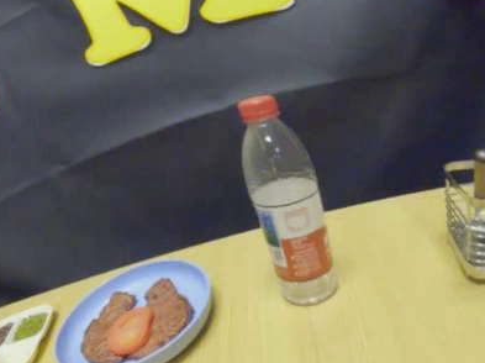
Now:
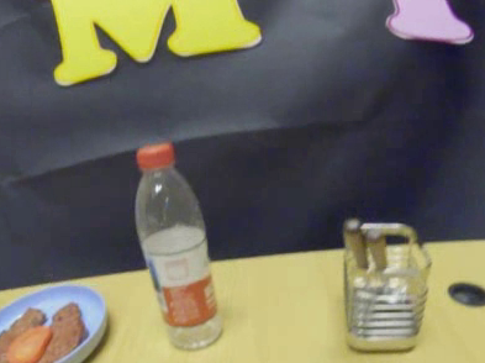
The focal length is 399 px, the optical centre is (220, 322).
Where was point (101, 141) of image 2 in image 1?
[152, 115]
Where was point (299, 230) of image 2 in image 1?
[365, 181]
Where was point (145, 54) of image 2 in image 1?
[179, 26]
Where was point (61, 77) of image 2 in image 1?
[93, 58]
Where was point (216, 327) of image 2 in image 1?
[331, 279]
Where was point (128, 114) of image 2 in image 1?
[175, 85]
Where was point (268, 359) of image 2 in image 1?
[397, 303]
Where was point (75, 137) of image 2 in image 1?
[122, 116]
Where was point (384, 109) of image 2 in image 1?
[424, 57]
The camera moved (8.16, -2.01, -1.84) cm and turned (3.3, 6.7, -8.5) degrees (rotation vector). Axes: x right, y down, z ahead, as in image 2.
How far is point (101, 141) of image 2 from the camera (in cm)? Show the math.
In image 1: (152, 115)
Lens distortion: too large to triangulate
Depth ≈ 61.2 cm
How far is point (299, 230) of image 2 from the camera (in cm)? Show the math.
In image 1: (365, 181)
Lens distortion: too large to triangulate
Depth ≈ 70.0 cm
